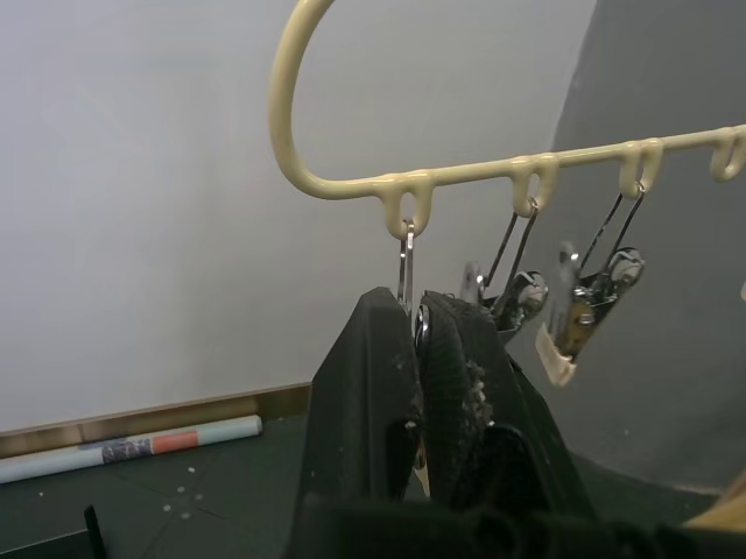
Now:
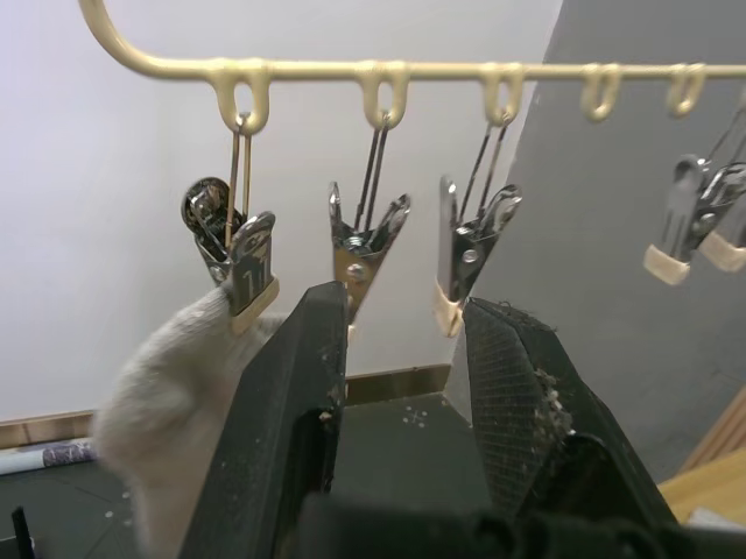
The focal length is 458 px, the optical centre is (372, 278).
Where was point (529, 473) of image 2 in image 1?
on the gripper
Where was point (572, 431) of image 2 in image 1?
on the gripper
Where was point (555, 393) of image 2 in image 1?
on the gripper
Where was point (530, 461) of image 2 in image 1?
on the gripper
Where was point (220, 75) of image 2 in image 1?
moved
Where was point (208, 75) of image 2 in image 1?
moved
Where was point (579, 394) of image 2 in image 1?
on the gripper
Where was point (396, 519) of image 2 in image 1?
on the gripper
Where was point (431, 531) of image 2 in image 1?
on the gripper
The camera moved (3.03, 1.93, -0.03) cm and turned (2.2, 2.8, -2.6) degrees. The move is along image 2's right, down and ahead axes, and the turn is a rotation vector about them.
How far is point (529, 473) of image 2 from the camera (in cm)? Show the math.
Same point in image 1: it moves with the camera, so can't triangulate
Depth by eye ≈ 6.8 cm
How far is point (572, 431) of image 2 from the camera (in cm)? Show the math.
Same point in image 1: it moves with the camera, so can't triangulate
Depth by eye ≈ 6.2 cm
